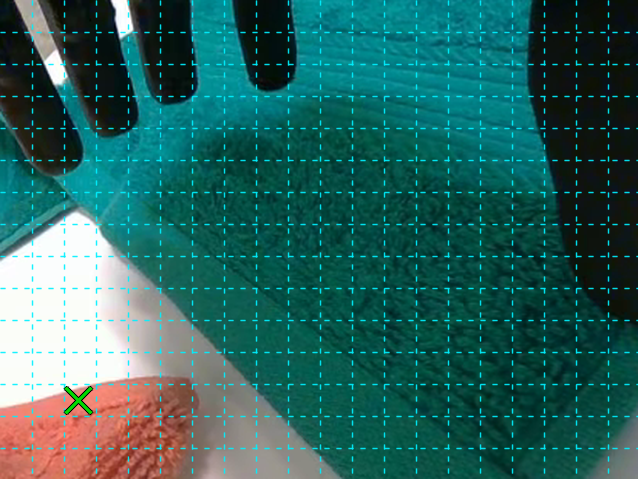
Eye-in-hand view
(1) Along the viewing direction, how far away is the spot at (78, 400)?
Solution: I'd say 5.6 inches.
